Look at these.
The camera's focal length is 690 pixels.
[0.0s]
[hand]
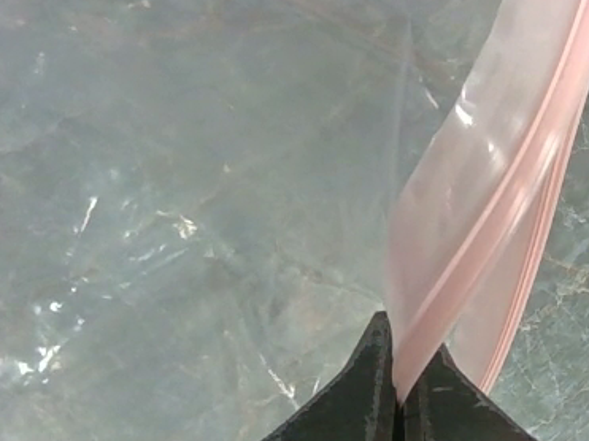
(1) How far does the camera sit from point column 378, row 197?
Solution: That's 32 cm.
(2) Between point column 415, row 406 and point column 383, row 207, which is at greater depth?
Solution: Point column 383, row 207 is the more distant one.
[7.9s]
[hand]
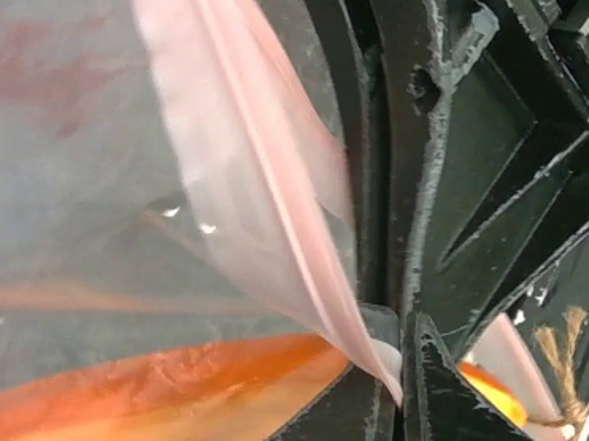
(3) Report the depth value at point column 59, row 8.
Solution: Estimated at 37 cm.
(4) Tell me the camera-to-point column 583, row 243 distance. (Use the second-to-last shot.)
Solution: Roughly 34 cm.
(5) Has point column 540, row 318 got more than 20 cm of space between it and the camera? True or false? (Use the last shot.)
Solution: True.
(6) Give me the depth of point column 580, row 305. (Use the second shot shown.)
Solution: 36 cm.
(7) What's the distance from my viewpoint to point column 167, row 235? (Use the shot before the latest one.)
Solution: It's roughly 30 cm from the lens.
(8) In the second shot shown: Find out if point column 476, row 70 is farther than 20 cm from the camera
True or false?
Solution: False.
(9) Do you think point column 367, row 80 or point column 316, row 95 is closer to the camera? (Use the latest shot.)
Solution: Point column 367, row 80, by the look of it.
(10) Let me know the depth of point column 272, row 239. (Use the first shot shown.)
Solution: Approximately 31 cm.
